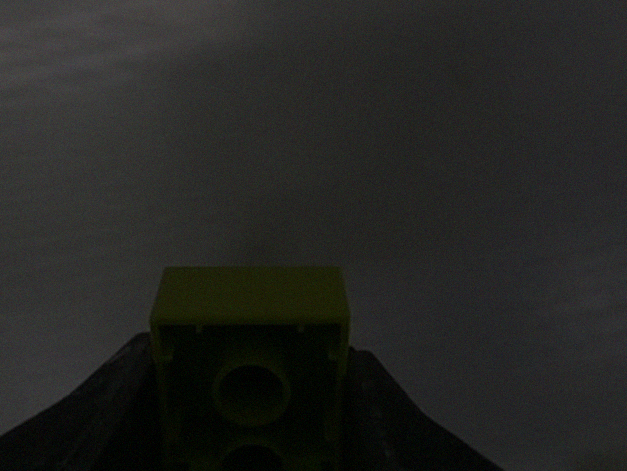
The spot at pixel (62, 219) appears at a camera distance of 17.6 centimeters.
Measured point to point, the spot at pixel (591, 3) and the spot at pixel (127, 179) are 10.5 centimeters apart.
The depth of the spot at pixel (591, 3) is 16.5 centimeters.
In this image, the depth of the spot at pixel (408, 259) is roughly 18.1 centimeters.
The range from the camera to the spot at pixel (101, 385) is 11.5 centimeters.
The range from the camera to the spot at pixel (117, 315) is 18.4 centimeters.
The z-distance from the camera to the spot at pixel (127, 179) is 17.4 centimeters.
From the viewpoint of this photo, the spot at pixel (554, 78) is 16.9 centimeters away.
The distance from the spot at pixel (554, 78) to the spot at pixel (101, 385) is 11.3 centimeters.
